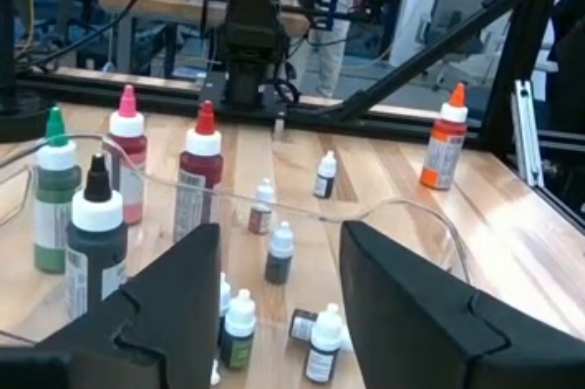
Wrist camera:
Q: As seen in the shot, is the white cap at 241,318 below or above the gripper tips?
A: Below
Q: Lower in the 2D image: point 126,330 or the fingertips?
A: Point 126,330
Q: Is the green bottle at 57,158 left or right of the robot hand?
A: Left
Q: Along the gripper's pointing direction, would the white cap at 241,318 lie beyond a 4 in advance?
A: Yes
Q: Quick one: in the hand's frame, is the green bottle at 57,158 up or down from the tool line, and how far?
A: Down: 2.8 in
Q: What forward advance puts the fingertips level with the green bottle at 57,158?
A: 9.7 in
